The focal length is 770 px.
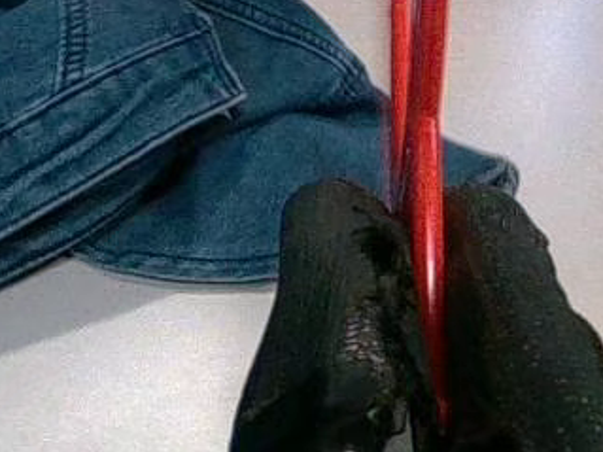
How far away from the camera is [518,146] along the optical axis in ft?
1.235

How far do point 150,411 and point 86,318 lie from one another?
46 millimetres

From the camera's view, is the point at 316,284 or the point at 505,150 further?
the point at 505,150

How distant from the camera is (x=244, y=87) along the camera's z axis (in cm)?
32.0

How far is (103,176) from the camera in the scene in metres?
0.275

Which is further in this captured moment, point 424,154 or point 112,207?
point 112,207

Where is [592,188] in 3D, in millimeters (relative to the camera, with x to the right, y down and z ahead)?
(134, -17, 348)

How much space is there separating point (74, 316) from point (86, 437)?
1.96 inches

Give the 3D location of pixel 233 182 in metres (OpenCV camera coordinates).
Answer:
(-0.026, -0.017, 0.304)

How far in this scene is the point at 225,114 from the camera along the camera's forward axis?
1.018 feet

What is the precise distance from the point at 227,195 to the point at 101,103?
5.9cm

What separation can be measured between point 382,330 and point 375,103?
302mm

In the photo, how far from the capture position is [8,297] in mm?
272

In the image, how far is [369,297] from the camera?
6.8 centimetres

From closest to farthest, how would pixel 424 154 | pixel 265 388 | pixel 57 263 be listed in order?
pixel 265 388 < pixel 424 154 < pixel 57 263

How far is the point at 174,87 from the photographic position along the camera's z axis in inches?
11.35

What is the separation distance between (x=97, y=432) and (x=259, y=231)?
95mm

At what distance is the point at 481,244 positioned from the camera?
0.246ft

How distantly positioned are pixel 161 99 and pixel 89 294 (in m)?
0.074

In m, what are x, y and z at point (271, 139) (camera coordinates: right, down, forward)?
(-0.012, -0.036, 0.316)

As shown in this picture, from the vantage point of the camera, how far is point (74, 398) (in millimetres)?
240

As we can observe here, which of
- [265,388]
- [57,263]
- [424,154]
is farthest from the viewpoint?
[57,263]

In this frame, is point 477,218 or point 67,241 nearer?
point 477,218
